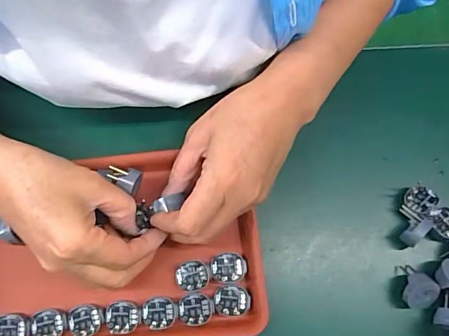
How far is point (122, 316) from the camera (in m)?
0.34
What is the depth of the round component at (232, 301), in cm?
34.1
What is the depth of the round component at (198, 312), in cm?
33.8
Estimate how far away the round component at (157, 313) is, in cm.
33.9
